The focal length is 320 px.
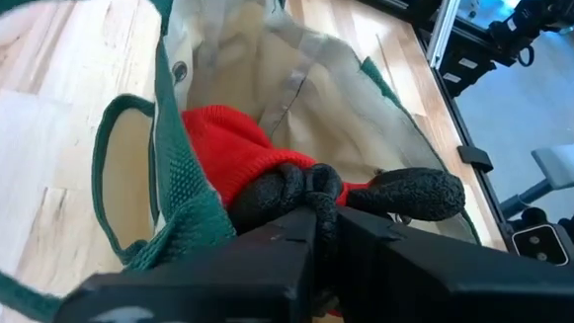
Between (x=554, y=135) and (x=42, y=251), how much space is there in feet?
11.357

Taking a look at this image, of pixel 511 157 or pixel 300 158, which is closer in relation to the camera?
pixel 300 158

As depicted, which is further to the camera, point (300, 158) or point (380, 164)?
point (380, 164)

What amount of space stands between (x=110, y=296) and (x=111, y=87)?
0.267m

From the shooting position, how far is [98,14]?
0.291 metres

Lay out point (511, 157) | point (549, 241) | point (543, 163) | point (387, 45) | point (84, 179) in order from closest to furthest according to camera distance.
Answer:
point (84, 179), point (549, 241), point (387, 45), point (543, 163), point (511, 157)

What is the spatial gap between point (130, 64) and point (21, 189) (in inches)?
5.26

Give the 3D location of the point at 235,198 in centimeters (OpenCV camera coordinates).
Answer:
(-1.9, 1.4, 11.9)

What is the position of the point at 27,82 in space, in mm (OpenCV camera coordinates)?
(-188, -57, 233)

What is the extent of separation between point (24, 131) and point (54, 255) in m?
0.089

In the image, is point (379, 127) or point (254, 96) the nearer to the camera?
point (379, 127)

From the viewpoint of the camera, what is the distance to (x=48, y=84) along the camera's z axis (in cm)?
23.9

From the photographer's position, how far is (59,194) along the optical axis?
8.06 inches

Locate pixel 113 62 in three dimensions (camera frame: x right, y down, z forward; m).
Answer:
(-0.147, -0.084, 0.272)

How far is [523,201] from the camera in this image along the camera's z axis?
0.849 m

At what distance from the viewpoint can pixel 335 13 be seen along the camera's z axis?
1.574ft

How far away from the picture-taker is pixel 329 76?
7.23 inches

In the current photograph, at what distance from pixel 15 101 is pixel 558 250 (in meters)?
0.499

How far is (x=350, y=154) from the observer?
179 millimetres

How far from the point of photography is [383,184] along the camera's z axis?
0.121 meters

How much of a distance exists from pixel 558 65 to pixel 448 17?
14.050ft

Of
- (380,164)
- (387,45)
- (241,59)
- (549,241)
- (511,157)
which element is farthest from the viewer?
(511,157)

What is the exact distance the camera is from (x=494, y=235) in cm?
37.3
